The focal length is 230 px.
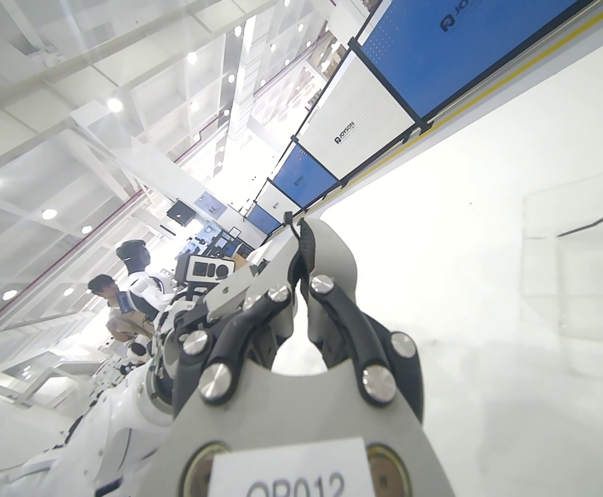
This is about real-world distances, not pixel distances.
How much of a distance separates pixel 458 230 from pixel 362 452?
273 millimetres

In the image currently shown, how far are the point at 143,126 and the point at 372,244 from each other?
18.643 ft

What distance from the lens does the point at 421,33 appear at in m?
1.605

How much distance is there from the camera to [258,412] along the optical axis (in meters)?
0.054

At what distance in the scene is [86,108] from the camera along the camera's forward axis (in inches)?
135.38

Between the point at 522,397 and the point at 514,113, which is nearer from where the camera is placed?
the point at 522,397

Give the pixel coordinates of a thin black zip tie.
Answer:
(289, 222)

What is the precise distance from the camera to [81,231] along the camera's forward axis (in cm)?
459.4

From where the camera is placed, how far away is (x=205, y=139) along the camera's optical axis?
5.686m

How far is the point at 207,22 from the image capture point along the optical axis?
161.98 inches

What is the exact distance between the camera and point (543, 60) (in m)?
1.284

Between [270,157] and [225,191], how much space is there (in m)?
1.501

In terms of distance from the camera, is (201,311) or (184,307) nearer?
(201,311)

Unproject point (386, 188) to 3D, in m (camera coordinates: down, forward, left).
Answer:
(-0.110, 0.483, -0.185)

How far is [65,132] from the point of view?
3506 millimetres

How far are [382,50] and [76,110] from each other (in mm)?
4628

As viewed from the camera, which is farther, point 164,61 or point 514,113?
point 164,61

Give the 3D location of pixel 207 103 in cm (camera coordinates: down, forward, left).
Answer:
(-328.0, 515.8, 236.7)
